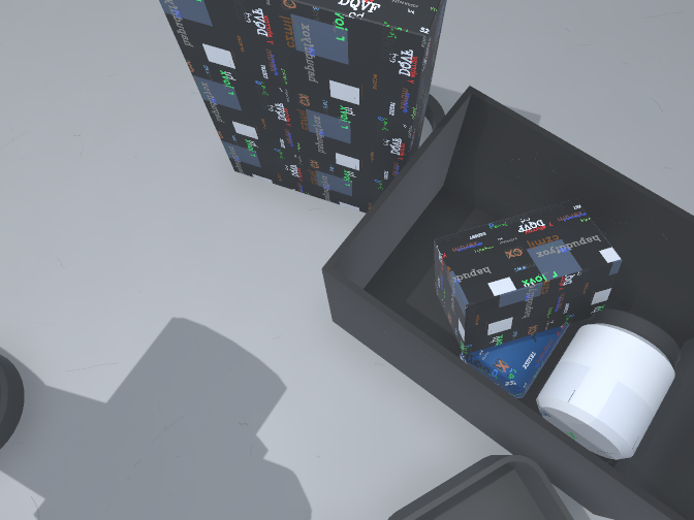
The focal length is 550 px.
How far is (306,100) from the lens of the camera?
442 mm

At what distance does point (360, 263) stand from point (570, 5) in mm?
470

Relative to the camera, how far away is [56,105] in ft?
2.175

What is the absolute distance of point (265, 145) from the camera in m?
0.541

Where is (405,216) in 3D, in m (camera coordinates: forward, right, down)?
(0.531, 0.056, -0.042)

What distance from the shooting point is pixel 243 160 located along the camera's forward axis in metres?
0.591

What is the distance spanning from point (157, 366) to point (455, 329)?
0.301 m

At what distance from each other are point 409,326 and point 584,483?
7.41 inches

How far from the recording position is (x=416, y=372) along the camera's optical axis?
499 millimetres

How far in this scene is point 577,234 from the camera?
43.4 centimetres

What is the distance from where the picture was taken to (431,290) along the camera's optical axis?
0.572 meters

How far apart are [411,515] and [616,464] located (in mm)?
211

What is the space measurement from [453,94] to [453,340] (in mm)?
297

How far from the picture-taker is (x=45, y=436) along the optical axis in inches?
21.07

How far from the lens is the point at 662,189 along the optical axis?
0.608 meters

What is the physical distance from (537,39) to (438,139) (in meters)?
0.326

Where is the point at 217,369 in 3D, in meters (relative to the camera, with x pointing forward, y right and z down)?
(0.553, -0.130, 0.110)

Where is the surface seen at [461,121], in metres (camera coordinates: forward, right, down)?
(0.486, 0.101, -0.122)
